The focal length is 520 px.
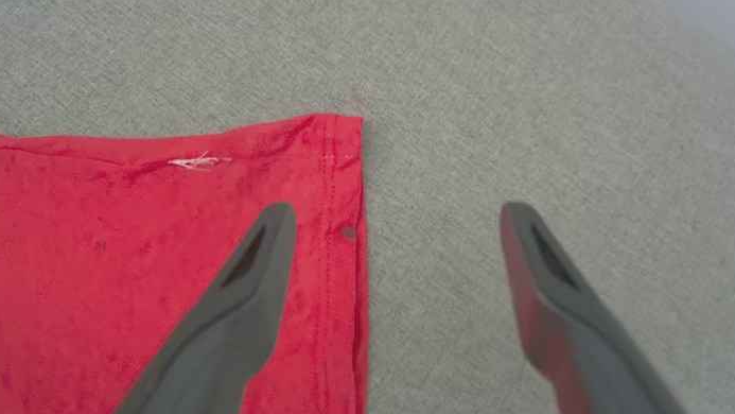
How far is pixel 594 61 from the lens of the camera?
28.7cm

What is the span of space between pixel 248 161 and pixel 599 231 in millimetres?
181

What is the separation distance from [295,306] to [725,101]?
0.276 m

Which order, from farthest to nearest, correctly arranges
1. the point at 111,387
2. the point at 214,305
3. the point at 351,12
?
the point at 351,12
the point at 111,387
the point at 214,305

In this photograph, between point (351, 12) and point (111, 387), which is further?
point (351, 12)

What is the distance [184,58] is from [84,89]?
0.160ft

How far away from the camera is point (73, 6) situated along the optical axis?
10.17 inches

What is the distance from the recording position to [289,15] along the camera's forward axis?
0.268 metres

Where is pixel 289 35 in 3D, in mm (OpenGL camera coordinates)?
(-40, 89, -266)

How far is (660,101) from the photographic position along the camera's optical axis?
0.287m

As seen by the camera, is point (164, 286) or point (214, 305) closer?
point (214, 305)

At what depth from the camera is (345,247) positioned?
0.246 meters

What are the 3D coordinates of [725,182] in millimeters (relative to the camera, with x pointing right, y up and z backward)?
(204, 14, -282)

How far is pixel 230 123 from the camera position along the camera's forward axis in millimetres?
256

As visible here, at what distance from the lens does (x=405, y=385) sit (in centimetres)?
24.4

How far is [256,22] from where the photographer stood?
265 mm

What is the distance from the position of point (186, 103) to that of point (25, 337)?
125mm

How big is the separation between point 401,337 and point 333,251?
0.052m

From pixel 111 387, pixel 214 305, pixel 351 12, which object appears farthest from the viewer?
pixel 351 12

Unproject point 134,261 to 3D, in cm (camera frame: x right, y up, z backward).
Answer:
(-10.5, -2.4, -24.0)

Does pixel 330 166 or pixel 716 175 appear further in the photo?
pixel 716 175

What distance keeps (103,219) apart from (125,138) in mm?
39

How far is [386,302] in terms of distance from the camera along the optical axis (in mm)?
248
